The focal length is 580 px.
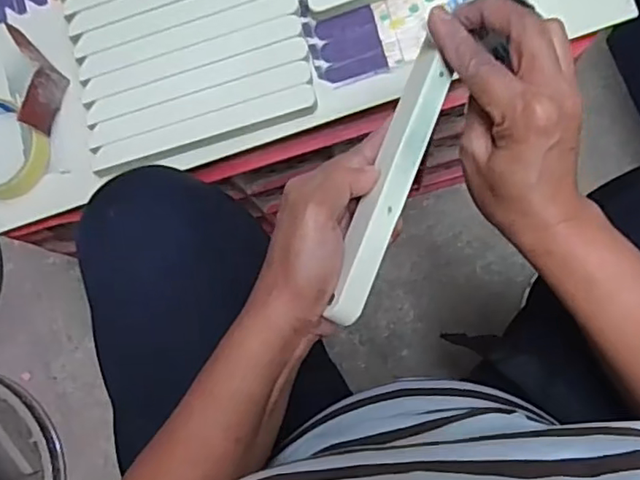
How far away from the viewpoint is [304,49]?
19.55 inches

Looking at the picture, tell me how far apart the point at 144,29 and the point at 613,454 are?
18.96 inches

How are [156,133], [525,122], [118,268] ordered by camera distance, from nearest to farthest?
[525,122], [118,268], [156,133]

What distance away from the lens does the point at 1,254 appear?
0.815m

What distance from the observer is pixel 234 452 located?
29.4 cm

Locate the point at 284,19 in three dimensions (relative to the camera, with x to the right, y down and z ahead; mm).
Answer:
(-30, -178, 504)

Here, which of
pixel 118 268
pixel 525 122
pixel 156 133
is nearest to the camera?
pixel 525 122

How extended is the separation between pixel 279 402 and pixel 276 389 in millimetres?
12

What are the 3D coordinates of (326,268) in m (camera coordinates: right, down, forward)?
(0.003, 0.016, 0.300)

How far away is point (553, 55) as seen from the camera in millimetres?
316

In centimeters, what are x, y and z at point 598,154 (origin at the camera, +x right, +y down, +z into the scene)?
(36.4, -10.7, 78.6)

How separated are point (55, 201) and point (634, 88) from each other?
688mm

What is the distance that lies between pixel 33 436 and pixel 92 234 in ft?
1.648

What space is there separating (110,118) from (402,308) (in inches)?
17.21

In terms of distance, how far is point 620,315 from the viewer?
311mm

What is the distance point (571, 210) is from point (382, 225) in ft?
0.359

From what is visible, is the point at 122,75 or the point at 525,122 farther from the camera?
the point at 122,75

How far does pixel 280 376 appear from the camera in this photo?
31.2 cm

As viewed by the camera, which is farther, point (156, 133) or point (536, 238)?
point (156, 133)

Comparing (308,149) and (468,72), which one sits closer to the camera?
(468,72)

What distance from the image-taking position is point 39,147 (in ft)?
1.670

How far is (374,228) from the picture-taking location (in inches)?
12.43

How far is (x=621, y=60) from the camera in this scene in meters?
0.768
